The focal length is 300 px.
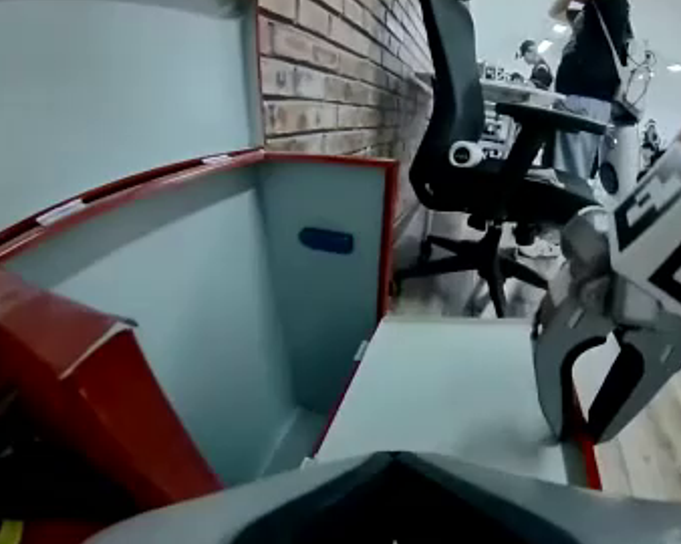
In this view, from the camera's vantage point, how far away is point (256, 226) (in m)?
0.41

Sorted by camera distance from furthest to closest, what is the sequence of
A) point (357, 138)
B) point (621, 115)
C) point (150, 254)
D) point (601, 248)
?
1. point (621, 115)
2. point (357, 138)
3. point (150, 254)
4. point (601, 248)

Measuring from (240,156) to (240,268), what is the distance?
0.14 meters

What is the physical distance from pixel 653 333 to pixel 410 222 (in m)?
1.55

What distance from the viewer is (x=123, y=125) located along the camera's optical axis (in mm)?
224

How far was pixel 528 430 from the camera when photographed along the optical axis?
19.9 centimetres

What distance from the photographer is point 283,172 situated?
37.8 centimetres

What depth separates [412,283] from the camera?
1.09 metres

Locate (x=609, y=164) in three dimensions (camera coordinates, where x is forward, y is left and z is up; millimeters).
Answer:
(1099, -1258, 560)

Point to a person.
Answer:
[591,17]

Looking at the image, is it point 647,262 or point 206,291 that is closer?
point 647,262

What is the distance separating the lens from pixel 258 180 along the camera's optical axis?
1.298 ft

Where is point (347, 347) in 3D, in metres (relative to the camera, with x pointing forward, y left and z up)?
(0.480, -0.010, -0.122)

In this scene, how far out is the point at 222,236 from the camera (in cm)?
35.5

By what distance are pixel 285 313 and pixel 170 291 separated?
0.23 m

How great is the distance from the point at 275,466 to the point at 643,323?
60.0 centimetres

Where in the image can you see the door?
[456, 393]

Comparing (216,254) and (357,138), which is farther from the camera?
(357,138)

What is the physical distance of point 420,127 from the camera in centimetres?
154.7
